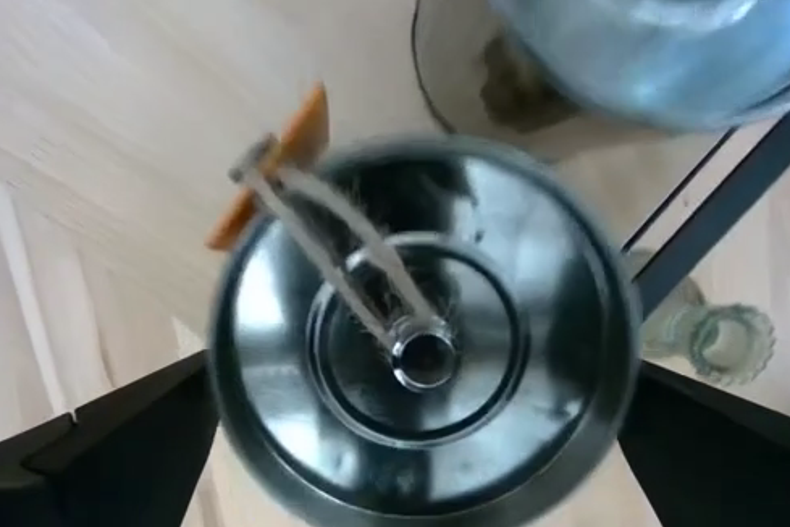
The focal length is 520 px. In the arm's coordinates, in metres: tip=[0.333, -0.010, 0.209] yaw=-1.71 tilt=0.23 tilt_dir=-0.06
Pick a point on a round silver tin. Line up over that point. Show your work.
Round silver tin: pixel (425, 351)
Going straight down, the gripper lands at: (411, 375)
Error right in the picture: about 0.000 m
Error up in the picture: about 0.012 m
Picture right, in the arm's axes = (cos(yaw), sin(yaw)) = (cos(-1.71), sin(-1.71)) = (-0.139, -0.990)
Picture up, in the arm's axes = (-sin(yaw), cos(yaw)) = (0.990, -0.139)
Move = error right * picture right + error up * picture up = 0.000 * (-0.139, -0.990) + 0.012 * (0.990, -0.139) = (0.012, -0.002) m
Goal = tip + move = (0.333, -0.010) + (0.012, -0.002) = (0.345, -0.012) m
Length of the move = sqrt(0.012^2 + (-0.002)^2) = 0.012 m
Lined up to begin with (within 0.02 m)? 0.012 < 0.02, so yes
